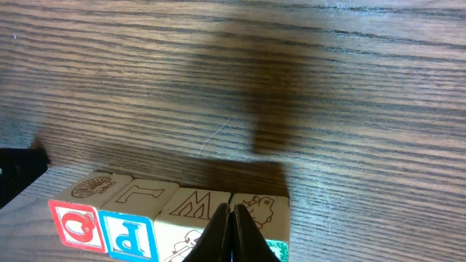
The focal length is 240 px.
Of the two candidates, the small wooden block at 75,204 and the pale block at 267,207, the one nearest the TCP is the pale block.
